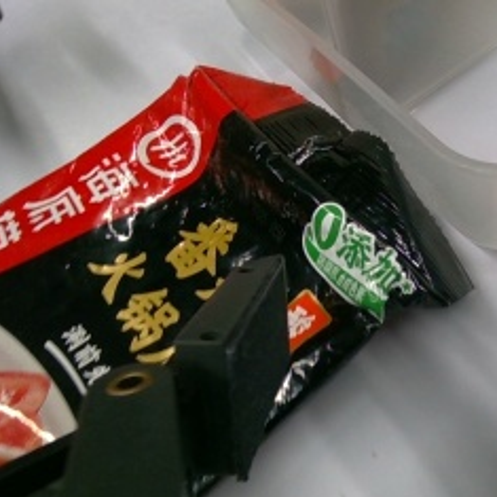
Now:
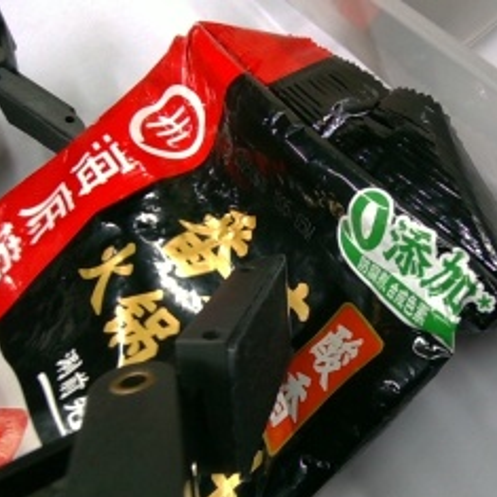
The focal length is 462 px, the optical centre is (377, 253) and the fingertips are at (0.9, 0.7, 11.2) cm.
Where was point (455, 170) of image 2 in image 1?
[396, 193]
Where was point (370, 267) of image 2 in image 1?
[326, 262]
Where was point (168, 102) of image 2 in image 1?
[169, 128]
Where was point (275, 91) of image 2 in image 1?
[260, 127]
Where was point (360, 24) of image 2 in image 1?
[330, 79]
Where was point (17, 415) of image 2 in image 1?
[38, 377]
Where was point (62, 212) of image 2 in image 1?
[70, 212]
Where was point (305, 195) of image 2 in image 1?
[279, 208]
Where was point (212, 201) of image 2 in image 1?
[203, 211]
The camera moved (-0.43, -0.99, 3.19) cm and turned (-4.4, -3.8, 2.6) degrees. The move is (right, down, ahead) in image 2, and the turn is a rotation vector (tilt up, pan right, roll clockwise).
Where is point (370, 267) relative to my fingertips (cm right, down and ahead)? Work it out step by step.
In image 1: (326, 262)
Lens distortion: small
With the camera's turn undone = (326, 262) rotated by (4.4, 3.8, -2.6) degrees = (356, 228)
Parallax in y = 228 - 267 = -39 px
Pixels from centre = 228 - 253 = -25 px
Depth = (focal length · move down - pixels from centre · move ahead) / parallax = (462 · (-0.99) - (-25) · 3.19) / (-39) = (-457.38 - (-79.75)) / (-39) = -377.63 / (-39) = 9.7 cm
Right of the camera = (x - centre x) · depth / focal length = (370 - 377) · 9.7 / 462 = -0.1 cm
Down from the camera = (y - centre y) · depth / focal length = (267 - 253) · 9.7 / 462 = 0.3 cm
Offset = (right, down, depth) - fingertips = (-0.1, 0.3, 9.7) - (0.9, 0.7, 11.2) = (-1.0, -0.4, -1.5) cm
Would the fingertips close on that exact spot? yes
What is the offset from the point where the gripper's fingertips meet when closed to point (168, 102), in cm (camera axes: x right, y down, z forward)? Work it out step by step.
In image 1: (169, 128)
Lens distortion: small
With the camera's turn undone = (169, 128) rotated by (4.4, 3.8, -2.6) degrees = (194, 102)
Parallax in x = 194 - 168 = 26 px
Pixels from centre = 194 - 377 = -183 px
Depth = (focal length · move right - pixels from centre · move ahead) / parallax = (462 · (-0.43) - (-183) · 3.19) / 26 = (-198.66 - (-583.77)) / 26 = 385.11 / 26 = 14.8 cm
Right of the camera = (x - centre x) · depth / focal length = (168 - 377) · 14.8 / 462 = -6.7 cm
Down from the camera = (y - centre y) · depth / focal length = (102 - 253) · 14.8 / 462 = -4.8 cm
Offset = (right, down, depth) - fingertips = (-6.7, -4.8, 14.8) - (0.9, 0.7, 11.2) = (-7.6, -5.5, 3.6) cm
Would the fingertips close on that exact spot? no
